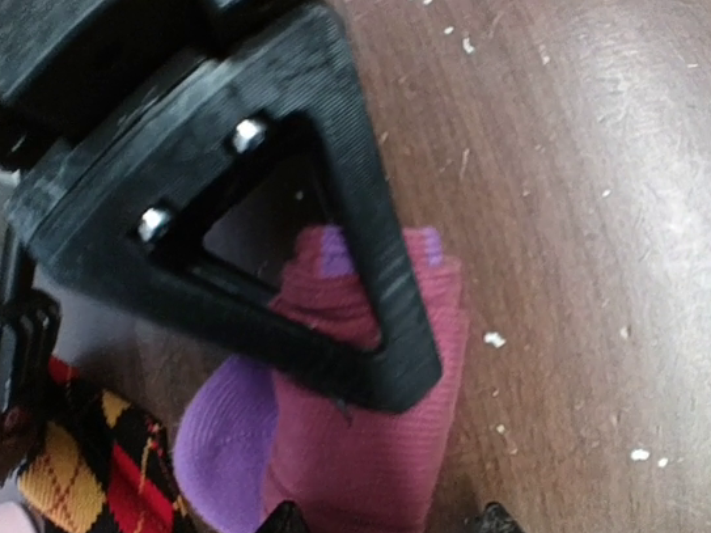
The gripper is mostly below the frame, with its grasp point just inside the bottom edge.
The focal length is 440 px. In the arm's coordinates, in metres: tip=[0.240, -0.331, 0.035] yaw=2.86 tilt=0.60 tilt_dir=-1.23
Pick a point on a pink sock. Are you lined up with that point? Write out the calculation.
Pink sock: at (360, 476)
Spot straight below the gripper: (390, 523)
Error right in the picture ~ -0.006 m
Error up in the picture ~ 0.013 m
Picture right, in the arm's axes = (cos(yaw), sin(yaw)) = (cos(2.86), sin(2.86)) = (-0.961, 0.278)
Picture up, in the arm's axes = (-sin(yaw), cos(yaw)) = (-0.278, -0.961)
Move = error right * picture right + error up * picture up = -0.006 * (-0.961, 0.278) + 0.013 * (-0.278, -0.961) = (0.002, -0.014) m
Goal = tip + move = (0.240, -0.331) + (0.002, -0.014) = (0.242, -0.345) m
Length of the move = sqrt(0.002**2 + (-0.014)**2) = 0.014 m
Lined up (within 0.02 m)? 0.014 < 0.02, so yes
